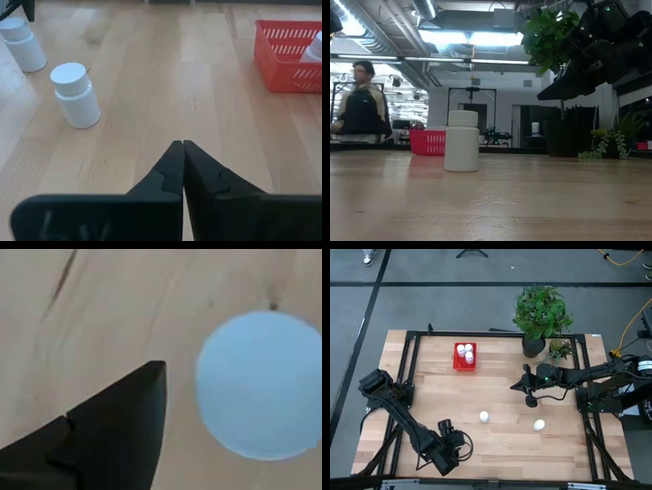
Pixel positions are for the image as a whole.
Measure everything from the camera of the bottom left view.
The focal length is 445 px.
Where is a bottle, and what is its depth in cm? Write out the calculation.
Location: (268, 386)
Edges: (268, 311), (268, 460)
Apparent size = 460 − 311 = 149 px
Real size ≈ 3.4 cm
Distance = focal length × real size / apparent size = 445 × 3.4 / 149 = 10.2 cm
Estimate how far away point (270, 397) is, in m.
0.103
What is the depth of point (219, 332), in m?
0.106
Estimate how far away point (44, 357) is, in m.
0.183
